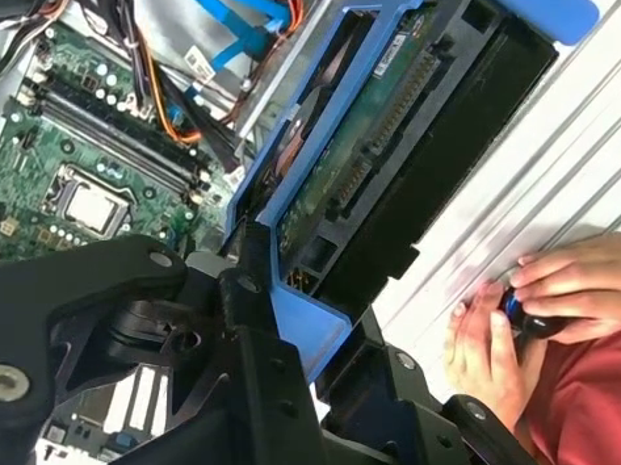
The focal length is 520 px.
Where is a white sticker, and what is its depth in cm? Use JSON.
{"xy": [194, 59], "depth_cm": 36.9}
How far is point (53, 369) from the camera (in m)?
0.075
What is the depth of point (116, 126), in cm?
42.1
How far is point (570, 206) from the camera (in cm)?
49.8
